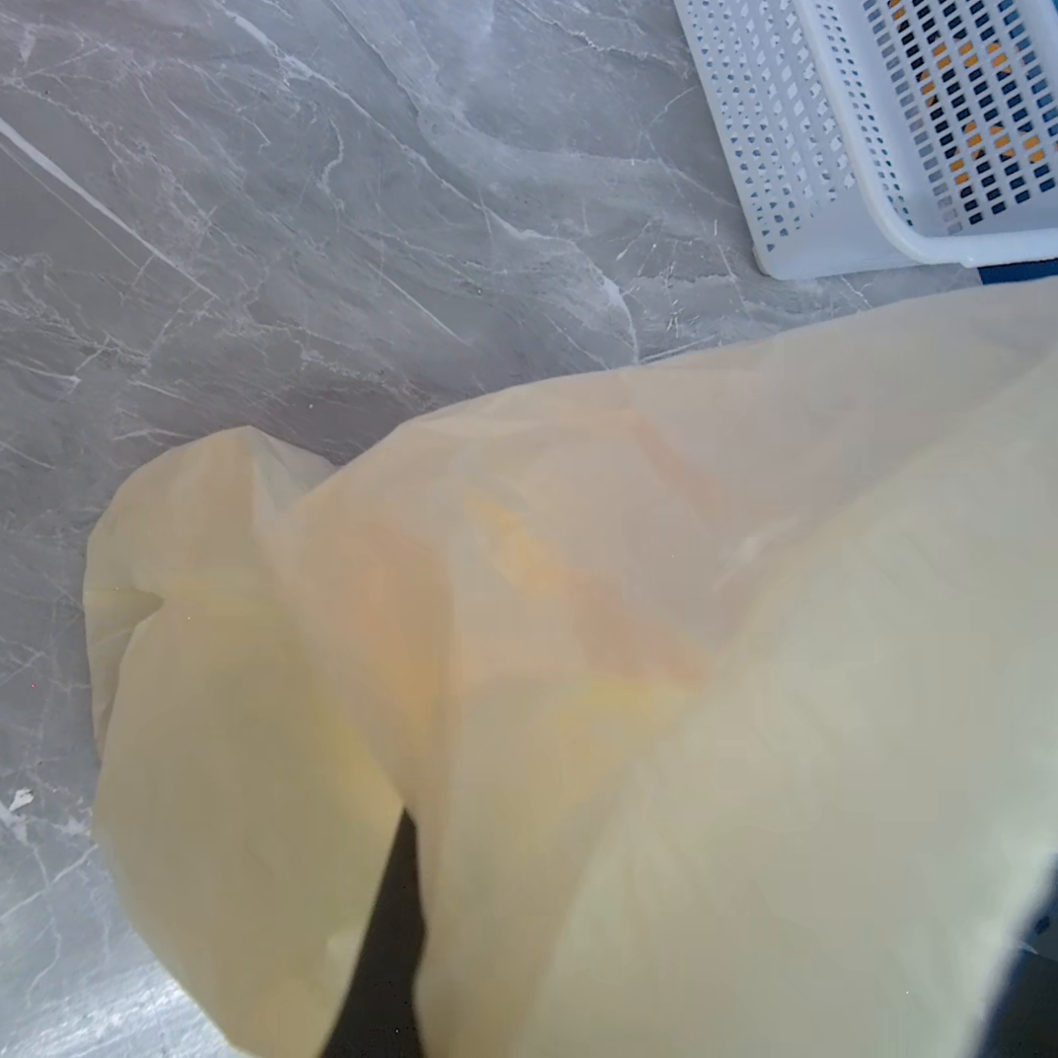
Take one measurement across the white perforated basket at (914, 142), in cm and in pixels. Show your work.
Physical span ≈ 25.4 cm
Edges: (713, 116), (1052, 5)
Apparent span = √((1052 − 713)² + (116 − 5)²) = 357 px
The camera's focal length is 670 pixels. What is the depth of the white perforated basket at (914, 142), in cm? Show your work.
Distance = focal length × physical span / apparent span = 670 × 25.4 / 357 = 47.7 cm
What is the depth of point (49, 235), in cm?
29.4
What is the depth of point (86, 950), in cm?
24.5
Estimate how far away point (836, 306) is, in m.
0.474
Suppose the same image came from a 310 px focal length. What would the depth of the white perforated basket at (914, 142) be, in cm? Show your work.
Distance = focal length × physical span / apparent span = 310 × 25.4 / 357 = 22.1 cm
